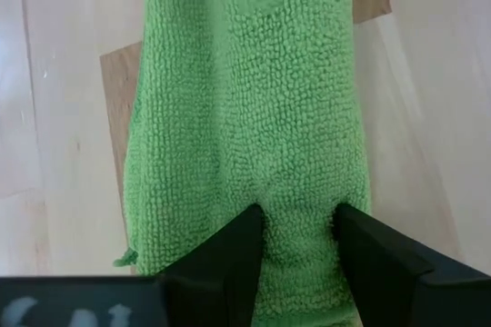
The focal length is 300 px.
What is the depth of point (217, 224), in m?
0.107
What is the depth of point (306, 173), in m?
0.095
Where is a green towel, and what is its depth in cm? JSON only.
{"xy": [246, 137], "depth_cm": 10.1}
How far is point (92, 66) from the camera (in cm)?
13.2
